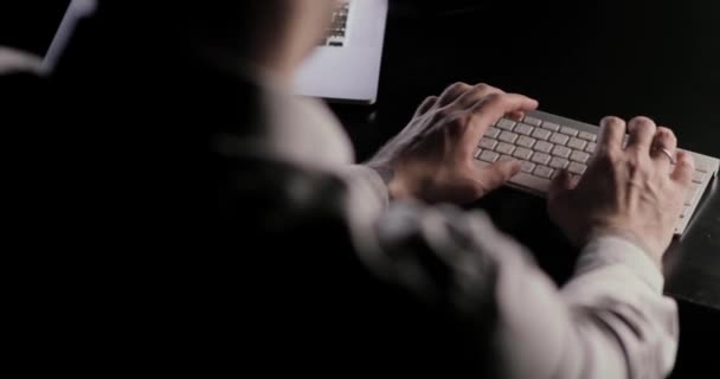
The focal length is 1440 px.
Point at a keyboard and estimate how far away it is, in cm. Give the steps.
Position in the image: (567, 154)
Edges: (484, 137), (707, 185)
Size in pixels = sqrt((707 - 484)^2 + (185 - 137)^2) = 228 px
Real size: about 24.9 cm
Depth = focal length * real size / size in pixels = 1440 * 24.9 / 228 = 157.3 cm
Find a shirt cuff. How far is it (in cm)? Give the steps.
Position in the image: (621, 257)
Edges: (585, 246), (661, 272)
Size in pixels = sqrt((661 - 585)^2 + (272 - 246)^2) = 80 px
Real size: about 7.7 cm
Depth = focal length * real size / size in pixels = 1440 * 7.7 / 80 = 138.6 cm
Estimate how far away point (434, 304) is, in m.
1.117
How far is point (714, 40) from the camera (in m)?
1.764
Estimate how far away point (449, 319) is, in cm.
111.9
